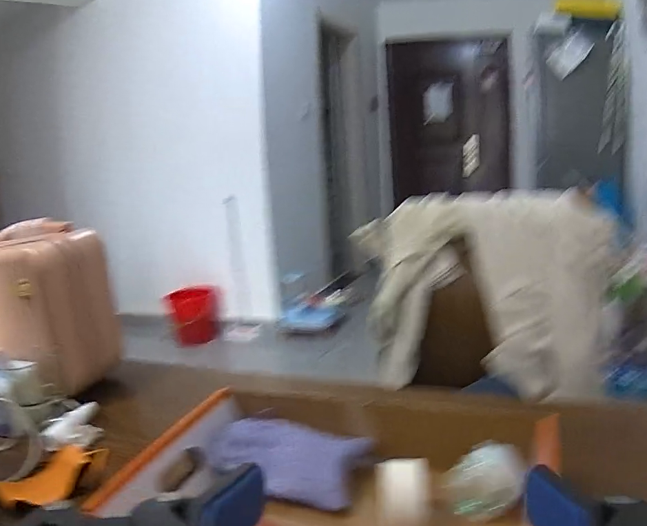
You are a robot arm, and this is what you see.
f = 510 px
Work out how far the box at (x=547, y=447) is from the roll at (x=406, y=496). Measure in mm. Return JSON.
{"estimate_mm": 118}

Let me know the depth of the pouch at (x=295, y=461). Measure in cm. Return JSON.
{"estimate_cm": 43.4}

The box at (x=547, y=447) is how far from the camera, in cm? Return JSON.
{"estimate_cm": 35.2}

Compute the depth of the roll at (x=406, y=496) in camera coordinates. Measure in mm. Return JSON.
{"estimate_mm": 347}

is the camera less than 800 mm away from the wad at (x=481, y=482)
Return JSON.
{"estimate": true}

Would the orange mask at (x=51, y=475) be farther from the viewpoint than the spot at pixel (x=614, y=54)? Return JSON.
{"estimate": false}

